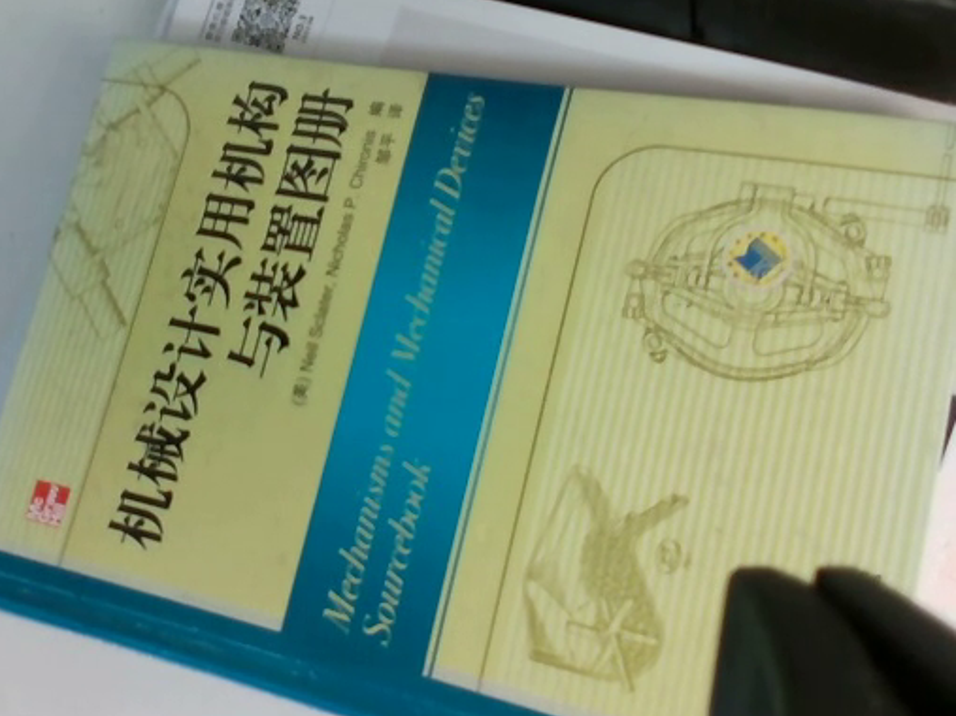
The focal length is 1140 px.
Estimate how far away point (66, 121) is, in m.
0.461
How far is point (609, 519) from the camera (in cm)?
30.7
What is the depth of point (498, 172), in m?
0.342
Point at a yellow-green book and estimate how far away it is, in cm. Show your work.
Pixel: (372, 381)
Edge pixels: (15, 373), (937, 466)
Span in the image = sqrt((937 - 15)**2 + (466 - 373)**2) = 927 px
Physical span ~ 26.6 cm
Distance from the camera = focal length * physical span / span in the image = 1140 * 26.6 / 927 = 32.7 cm
